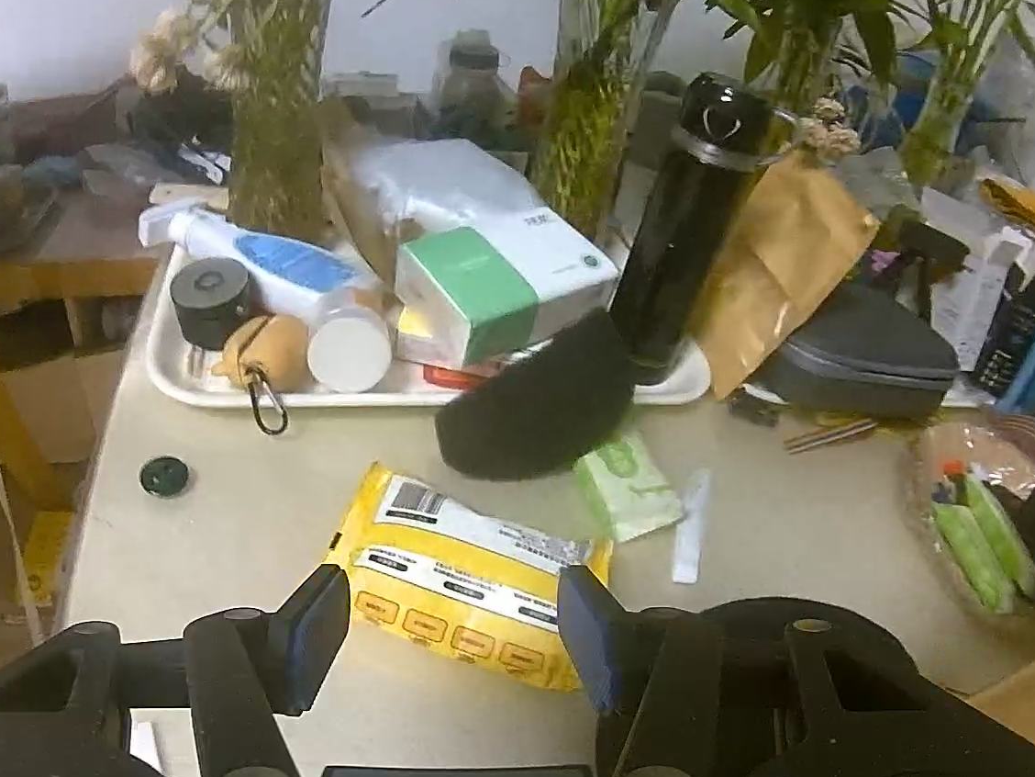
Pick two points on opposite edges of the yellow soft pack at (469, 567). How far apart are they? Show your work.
Real span ≈ 7.2 cm
Endpoints: (440, 655), (487, 517)
Apparent span = √((487 − 440)² + (655 − 517)²) = 146 px
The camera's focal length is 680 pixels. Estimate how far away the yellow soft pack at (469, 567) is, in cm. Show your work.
Distance from the camera = focal length × real span ÷ apparent span = 680 × 7.2 ÷ 146 = 33.5 cm
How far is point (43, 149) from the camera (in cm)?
81.9
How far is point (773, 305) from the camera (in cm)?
49.6
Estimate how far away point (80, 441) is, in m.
0.839
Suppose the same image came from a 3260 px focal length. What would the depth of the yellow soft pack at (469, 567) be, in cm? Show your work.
Distance from the camera = focal length × real span ÷ apparent span = 3260 × 7.2 ÷ 146 = 160.8 cm
